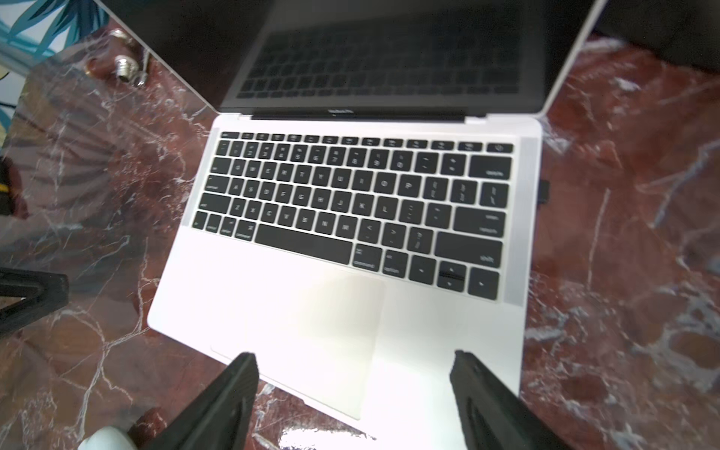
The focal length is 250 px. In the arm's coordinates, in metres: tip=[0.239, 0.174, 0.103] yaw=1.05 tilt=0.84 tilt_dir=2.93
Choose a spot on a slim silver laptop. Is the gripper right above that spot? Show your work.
Slim silver laptop: pixel (348, 263)
Spot straight below the gripper: (395, 342)
Offset right in the image ≈ -0.032 m
Offset up in the image ≈ 0.051 m
Image right, in the arm's axes = (cos(yaw), sin(yaw)) = (cos(1.05), sin(1.05)) = (0.498, 0.867)
Image up, in the arm's axes = (-sin(yaw), cos(yaw)) = (-0.867, 0.498)
Move = offset right × image right + offset up × image up = -0.032 × (0.498, 0.867) + 0.051 × (-0.867, 0.498) = (-0.060, -0.002) m
Target = tip + move = (0.239, 0.174) + (-0.060, -0.002) = (0.179, 0.172) m
Length of the move = √((-0.060)² + (-0.002)²) = 0.060 m
Lined up (within 0.02 m)? 0.060 ≥ 0.02, so no
